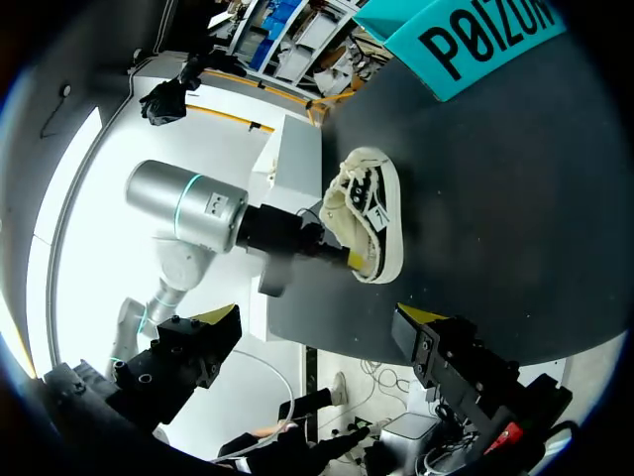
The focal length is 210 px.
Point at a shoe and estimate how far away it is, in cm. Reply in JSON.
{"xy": [360, 210], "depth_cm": 29.6}
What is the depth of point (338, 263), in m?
0.312
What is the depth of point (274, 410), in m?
1.369
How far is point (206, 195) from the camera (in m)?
0.234
